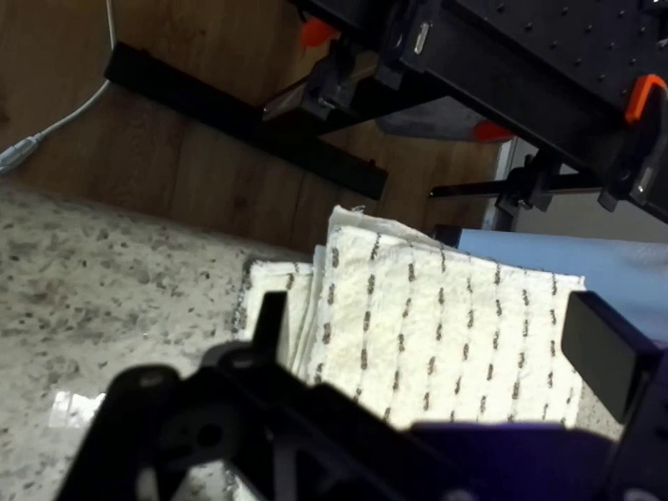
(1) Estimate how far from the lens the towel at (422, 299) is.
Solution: 27.1 centimetres
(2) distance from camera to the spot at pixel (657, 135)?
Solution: 37.1 centimetres
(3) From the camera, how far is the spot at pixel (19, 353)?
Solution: 20.8 centimetres
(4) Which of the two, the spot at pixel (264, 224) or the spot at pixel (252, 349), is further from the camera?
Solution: the spot at pixel (264, 224)
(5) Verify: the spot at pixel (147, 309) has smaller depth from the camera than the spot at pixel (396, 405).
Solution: yes
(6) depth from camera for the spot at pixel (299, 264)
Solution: 25.9 centimetres
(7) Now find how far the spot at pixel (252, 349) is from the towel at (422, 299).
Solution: 16.5 centimetres
